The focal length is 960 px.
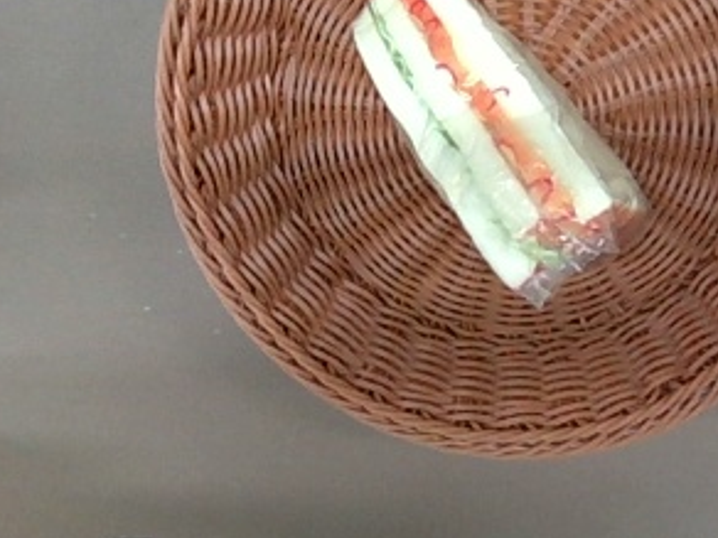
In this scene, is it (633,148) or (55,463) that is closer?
(633,148)

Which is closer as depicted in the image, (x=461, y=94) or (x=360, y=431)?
(x=461, y=94)

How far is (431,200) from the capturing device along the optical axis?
43.3 centimetres

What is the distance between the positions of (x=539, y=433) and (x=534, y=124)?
15.5 cm

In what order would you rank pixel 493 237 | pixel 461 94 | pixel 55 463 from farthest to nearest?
1. pixel 55 463
2. pixel 461 94
3. pixel 493 237

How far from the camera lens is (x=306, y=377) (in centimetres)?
43.3

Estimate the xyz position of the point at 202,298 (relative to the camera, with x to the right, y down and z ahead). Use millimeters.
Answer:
(-75, 14, 491)

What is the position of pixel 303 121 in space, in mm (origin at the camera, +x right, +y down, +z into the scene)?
(-23, -66, 438)

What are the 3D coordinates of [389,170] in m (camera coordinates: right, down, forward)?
(0.015, -0.044, 0.432)

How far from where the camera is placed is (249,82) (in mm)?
425

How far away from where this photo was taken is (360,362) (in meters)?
0.438

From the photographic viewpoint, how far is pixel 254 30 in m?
0.415

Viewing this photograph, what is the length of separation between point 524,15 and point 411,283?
13.4 centimetres

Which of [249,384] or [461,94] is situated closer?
[461,94]

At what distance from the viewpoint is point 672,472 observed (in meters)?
0.469

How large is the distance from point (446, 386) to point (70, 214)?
0.664 feet

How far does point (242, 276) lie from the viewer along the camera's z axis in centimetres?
42.3

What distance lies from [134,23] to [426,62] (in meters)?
0.160

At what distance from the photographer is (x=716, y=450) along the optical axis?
461mm

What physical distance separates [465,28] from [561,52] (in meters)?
0.065

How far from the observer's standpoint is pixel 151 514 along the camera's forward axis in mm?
538

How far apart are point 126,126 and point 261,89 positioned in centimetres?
7.7

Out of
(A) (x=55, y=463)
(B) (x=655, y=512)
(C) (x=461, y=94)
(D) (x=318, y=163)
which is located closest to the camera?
(C) (x=461, y=94)
